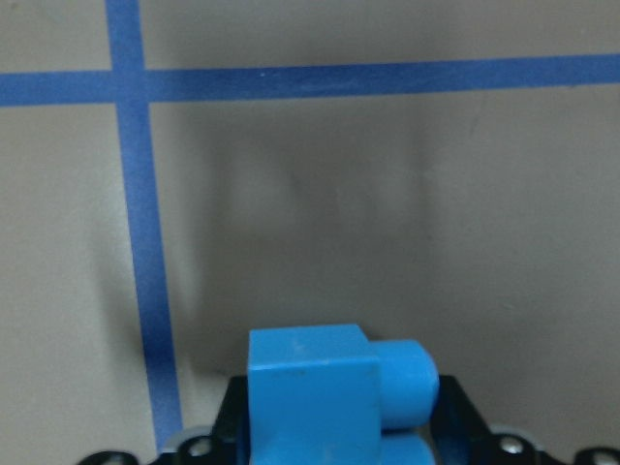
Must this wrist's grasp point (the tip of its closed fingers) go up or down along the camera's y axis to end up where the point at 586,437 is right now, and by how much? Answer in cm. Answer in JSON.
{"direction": "down", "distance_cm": 2.2}

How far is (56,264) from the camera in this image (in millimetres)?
146

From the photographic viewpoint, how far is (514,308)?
0.16m

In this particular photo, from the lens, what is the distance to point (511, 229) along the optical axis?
160 mm

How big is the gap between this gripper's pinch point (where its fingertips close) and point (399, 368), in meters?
0.03

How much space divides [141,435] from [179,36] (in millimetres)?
135

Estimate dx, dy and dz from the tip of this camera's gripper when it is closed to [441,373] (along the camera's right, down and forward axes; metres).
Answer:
(0.035, -0.006, 0.005)

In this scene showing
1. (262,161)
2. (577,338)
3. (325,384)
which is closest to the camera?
(325,384)

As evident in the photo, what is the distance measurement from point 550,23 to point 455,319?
0.11m

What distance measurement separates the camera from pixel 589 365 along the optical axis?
171 mm

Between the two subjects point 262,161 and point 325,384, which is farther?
point 262,161

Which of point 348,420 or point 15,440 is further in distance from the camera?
point 15,440

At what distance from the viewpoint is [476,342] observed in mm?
165

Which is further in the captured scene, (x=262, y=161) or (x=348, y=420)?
(x=262, y=161)

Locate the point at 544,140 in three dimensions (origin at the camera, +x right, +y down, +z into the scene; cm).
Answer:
(8.1, -3.3, 15.7)

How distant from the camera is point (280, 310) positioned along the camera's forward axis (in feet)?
0.51

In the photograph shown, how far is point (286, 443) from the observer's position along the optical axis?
0.13 m

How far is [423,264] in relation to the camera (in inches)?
6.24

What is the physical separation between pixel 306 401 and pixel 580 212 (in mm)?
118

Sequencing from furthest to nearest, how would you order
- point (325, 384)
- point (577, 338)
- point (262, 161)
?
point (577, 338)
point (262, 161)
point (325, 384)

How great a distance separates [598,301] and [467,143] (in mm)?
79

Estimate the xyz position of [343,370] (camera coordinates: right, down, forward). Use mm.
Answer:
(9, 38, 126)

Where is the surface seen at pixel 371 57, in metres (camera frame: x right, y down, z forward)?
(0.019, -0.058, 0.147)

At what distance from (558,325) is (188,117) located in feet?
0.50

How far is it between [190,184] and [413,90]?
0.08 meters

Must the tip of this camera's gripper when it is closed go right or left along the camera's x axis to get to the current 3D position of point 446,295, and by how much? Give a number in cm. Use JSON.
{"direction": "right", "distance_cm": 3.5}

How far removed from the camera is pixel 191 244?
149 millimetres
